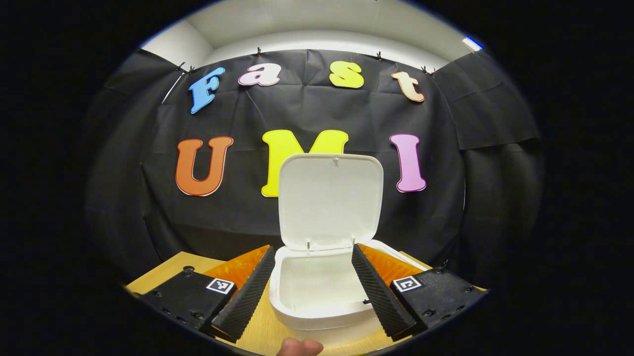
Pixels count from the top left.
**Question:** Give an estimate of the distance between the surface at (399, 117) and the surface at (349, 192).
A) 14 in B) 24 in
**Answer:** B)

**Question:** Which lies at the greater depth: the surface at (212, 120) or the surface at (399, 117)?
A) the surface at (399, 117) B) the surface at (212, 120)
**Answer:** A)

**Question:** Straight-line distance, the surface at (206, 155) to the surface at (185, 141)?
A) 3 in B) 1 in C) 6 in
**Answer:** C)

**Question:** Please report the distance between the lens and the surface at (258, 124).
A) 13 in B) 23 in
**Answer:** B)

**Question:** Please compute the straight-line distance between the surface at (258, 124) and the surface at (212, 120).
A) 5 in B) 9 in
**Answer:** B)

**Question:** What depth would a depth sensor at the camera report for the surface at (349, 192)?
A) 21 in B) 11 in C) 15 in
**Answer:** B)

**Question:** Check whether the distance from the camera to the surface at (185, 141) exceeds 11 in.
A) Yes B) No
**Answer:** A)

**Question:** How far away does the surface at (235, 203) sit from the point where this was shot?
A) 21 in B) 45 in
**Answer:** A)

